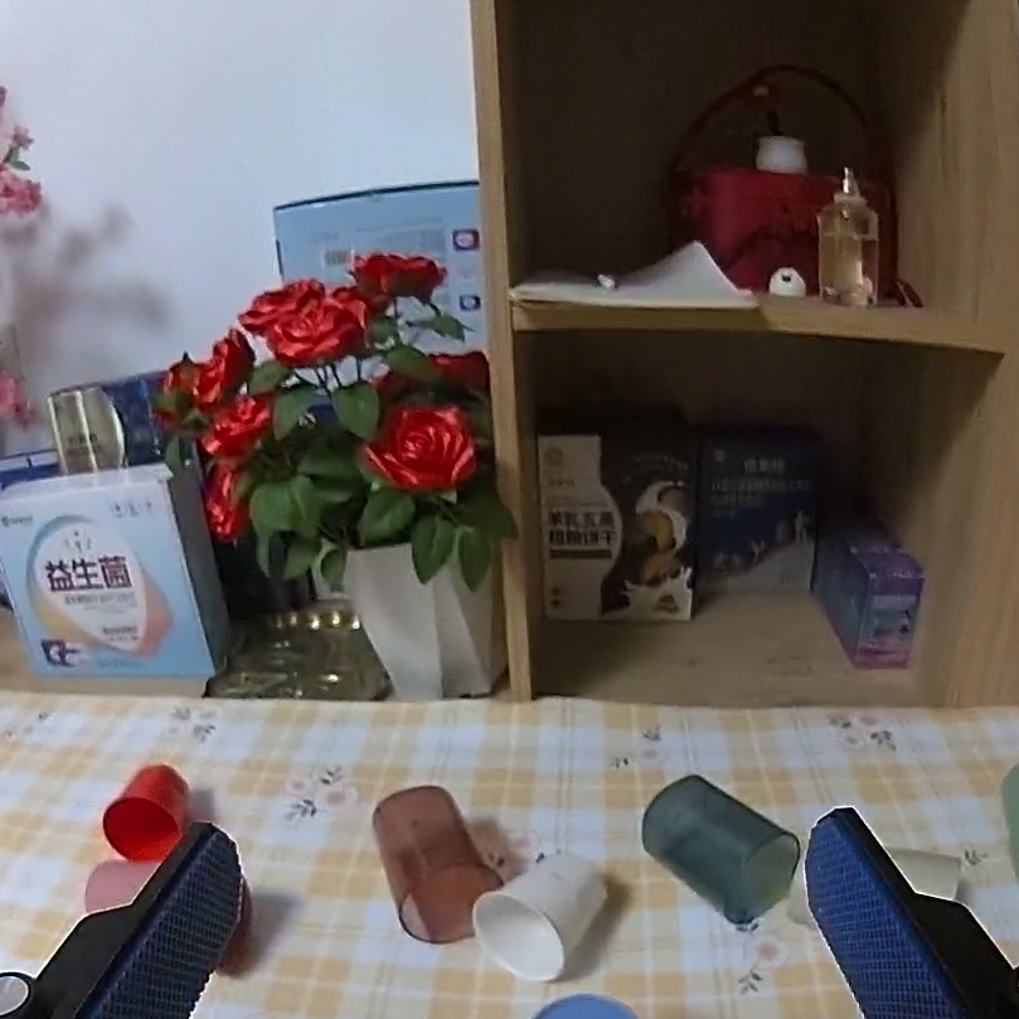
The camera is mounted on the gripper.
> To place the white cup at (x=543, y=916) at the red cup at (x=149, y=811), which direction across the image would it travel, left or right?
left
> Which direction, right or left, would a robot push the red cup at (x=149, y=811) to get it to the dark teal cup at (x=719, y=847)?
right
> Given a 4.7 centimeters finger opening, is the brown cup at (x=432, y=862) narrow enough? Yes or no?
no
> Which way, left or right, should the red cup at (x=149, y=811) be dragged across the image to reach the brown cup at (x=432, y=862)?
right
